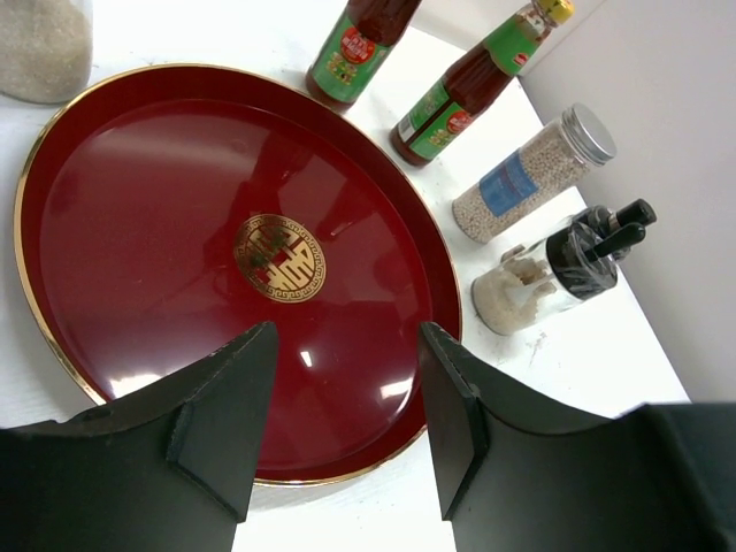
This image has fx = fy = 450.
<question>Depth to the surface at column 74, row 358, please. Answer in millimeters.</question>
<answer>It's 211 mm away.</answer>
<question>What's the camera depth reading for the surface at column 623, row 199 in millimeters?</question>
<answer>I'd estimate 716 mm.</answer>
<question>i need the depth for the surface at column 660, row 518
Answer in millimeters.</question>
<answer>Around 35 mm.</answer>
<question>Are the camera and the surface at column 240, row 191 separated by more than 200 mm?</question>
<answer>yes</answer>
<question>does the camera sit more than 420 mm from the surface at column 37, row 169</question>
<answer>no</answer>
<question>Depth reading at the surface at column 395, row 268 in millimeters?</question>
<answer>Its depth is about 379 mm.</answer>
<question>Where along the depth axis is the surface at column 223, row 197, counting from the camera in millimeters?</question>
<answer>The surface at column 223, row 197 sits about 312 mm away.</answer>
